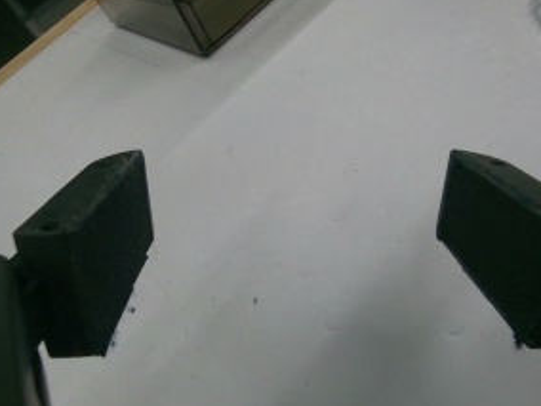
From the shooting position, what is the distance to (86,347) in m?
0.08

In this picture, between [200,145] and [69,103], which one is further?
[69,103]

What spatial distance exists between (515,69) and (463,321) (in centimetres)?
10.7

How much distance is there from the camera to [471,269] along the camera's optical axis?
0.10 metres

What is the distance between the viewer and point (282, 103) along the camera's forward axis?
204mm

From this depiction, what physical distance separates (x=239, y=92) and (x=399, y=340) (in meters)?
0.15

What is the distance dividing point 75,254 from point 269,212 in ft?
0.34

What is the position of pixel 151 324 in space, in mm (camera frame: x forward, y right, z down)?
(157, -45, 46)

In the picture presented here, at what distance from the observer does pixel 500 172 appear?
88 mm

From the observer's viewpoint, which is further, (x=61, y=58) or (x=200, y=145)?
(x=61, y=58)

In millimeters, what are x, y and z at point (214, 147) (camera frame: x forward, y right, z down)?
(203, -27, -27)

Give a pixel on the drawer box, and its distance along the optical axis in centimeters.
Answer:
(199,6), 23.5 centimeters

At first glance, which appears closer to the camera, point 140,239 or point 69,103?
point 140,239

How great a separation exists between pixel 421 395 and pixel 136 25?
291 millimetres

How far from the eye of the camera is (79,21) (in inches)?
14.31

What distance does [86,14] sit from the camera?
37.7cm

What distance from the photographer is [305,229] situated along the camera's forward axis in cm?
15.8

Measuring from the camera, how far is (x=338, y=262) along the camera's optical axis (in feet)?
0.48
